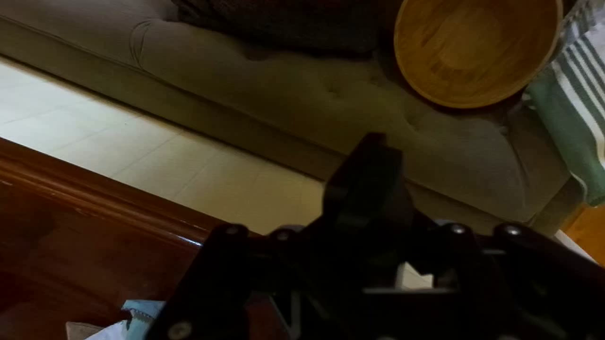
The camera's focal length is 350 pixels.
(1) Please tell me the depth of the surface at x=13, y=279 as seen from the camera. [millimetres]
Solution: I'd say 314 mm.
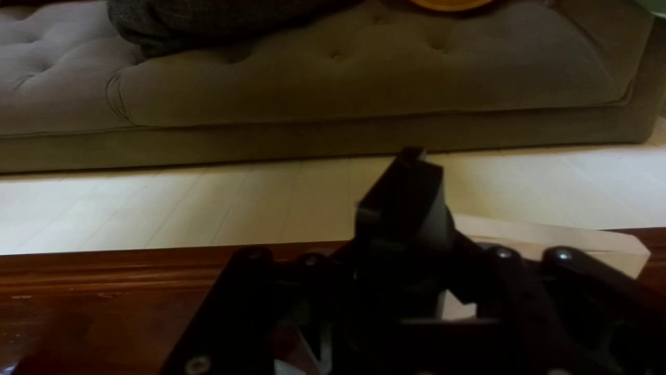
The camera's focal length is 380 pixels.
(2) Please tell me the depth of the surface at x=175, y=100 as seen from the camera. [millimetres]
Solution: I'd say 582 mm.
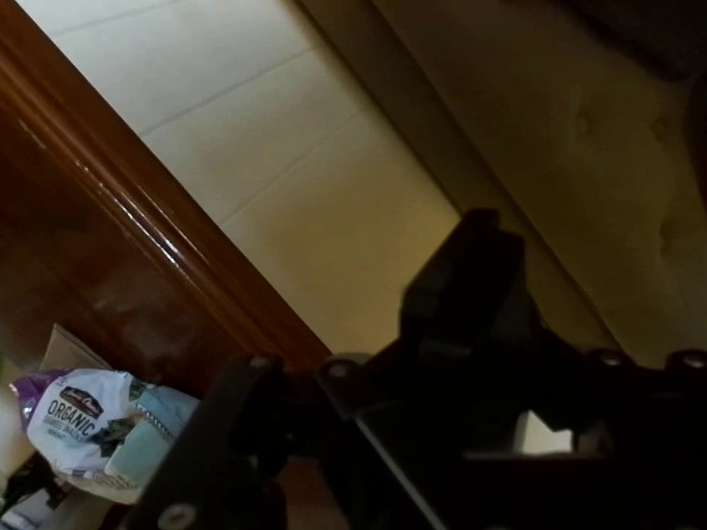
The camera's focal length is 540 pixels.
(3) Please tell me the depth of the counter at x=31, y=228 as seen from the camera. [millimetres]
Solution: I'd say 311 mm.
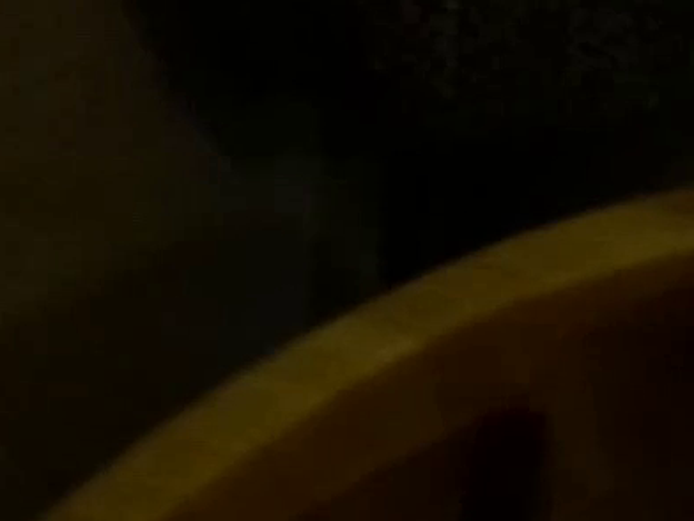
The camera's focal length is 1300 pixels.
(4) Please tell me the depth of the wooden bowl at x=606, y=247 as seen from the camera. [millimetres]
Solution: I'd say 138 mm.
